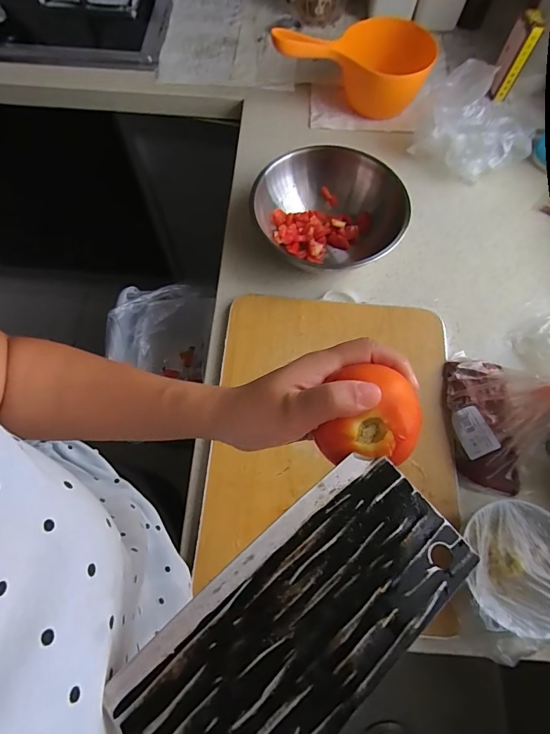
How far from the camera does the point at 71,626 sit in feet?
0.56

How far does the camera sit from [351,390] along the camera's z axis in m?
0.22

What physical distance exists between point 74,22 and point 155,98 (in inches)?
12.20

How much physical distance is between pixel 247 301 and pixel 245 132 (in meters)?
0.36

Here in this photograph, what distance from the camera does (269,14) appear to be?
86.5 cm

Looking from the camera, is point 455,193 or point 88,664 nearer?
point 88,664

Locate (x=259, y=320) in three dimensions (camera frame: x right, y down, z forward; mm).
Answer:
(-23, -67, 579)

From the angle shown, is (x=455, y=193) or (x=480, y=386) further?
(x=455, y=193)

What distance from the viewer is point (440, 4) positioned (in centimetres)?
82.2

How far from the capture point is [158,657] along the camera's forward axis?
19.1cm

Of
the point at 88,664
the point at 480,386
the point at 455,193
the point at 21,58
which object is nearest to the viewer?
the point at 88,664

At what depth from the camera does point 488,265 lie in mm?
630

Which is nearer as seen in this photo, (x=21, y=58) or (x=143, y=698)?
(x=143, y=698)

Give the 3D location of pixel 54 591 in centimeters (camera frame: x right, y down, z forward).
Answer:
(-9.3, 9.5, 17.0)

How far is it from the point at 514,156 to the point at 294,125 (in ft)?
1.23

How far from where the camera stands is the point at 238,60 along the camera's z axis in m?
0.82

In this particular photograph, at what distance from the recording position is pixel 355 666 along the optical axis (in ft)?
0.64

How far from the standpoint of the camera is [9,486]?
0.579 feet

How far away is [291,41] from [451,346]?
0.54 meters

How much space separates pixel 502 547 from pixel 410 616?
0.28 metres

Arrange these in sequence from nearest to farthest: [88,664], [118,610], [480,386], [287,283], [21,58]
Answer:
1. [88,664]
2. [118,610]
3. [480,386]
4. [287,283]
5. [21,58]

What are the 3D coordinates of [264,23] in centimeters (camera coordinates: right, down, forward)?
(-2.2, -72.8, 85.2)

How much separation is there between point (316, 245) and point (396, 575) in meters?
0.50
